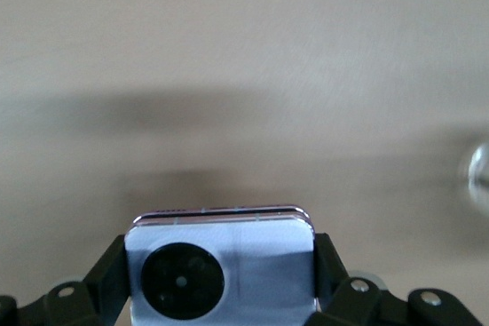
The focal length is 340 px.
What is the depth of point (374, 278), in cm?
25.0
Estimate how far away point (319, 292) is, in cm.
13.4
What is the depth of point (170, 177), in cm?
24.5
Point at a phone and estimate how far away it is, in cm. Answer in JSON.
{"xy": [209, 268], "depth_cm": 13.2}
